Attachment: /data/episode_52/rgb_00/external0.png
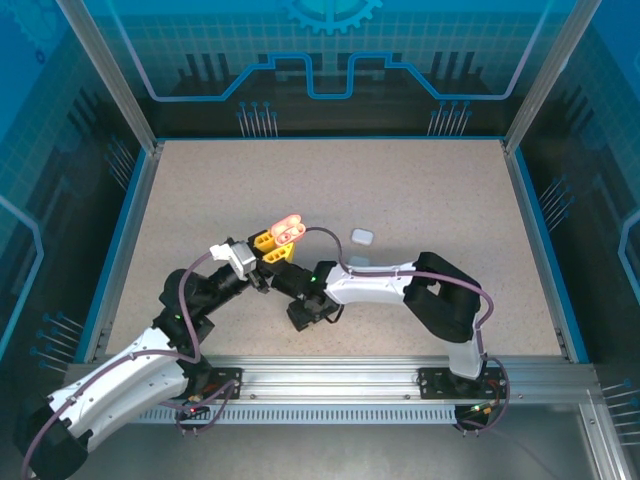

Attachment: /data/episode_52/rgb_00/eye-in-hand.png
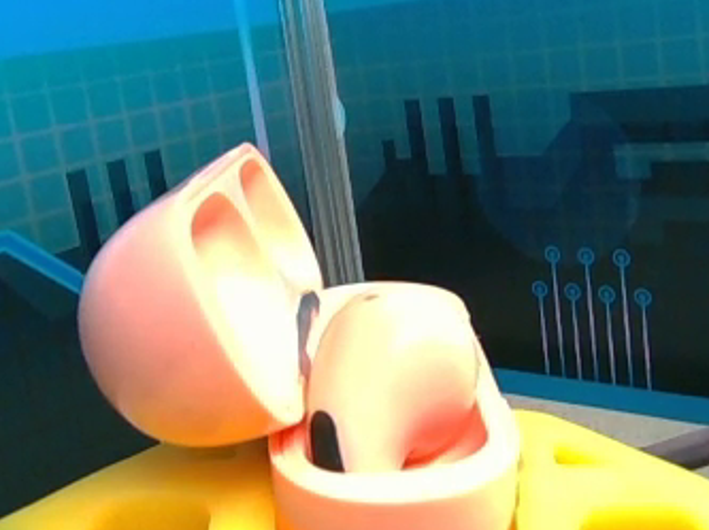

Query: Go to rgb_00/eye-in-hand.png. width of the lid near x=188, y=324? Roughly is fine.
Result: around 2cm
